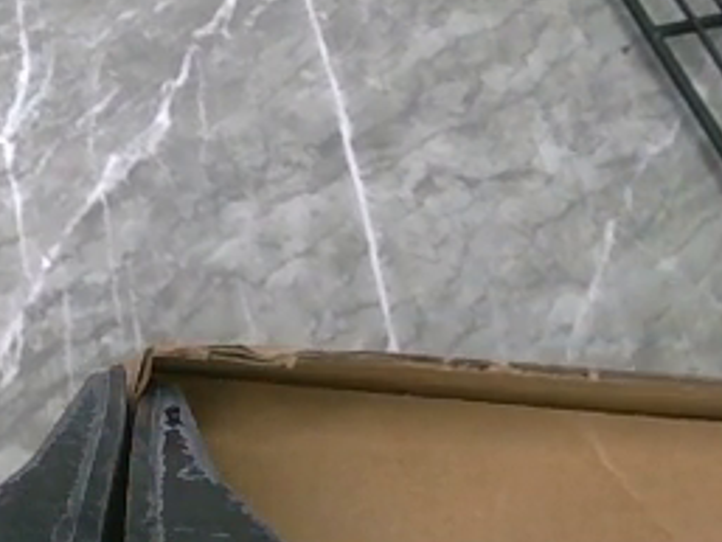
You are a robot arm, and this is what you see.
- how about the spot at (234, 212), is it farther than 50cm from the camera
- no
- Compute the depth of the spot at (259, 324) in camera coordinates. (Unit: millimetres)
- about 315mm
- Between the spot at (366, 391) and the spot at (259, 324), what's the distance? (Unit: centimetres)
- about 15.3cm
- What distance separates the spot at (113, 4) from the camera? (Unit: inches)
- about 13.8in
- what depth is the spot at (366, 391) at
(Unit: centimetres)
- about 16.5cm
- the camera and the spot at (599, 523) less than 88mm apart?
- no
